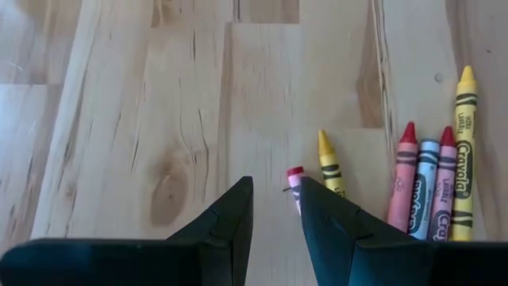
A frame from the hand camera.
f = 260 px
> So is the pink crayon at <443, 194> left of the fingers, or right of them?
It's right for the pink crayon at <443, 194>.
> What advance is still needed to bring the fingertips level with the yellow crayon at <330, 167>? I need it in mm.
Something like 18 mm.
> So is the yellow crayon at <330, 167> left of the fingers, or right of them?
Right, judging by the image.
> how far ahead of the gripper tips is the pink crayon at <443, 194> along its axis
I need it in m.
0.009 m from the fingertips.
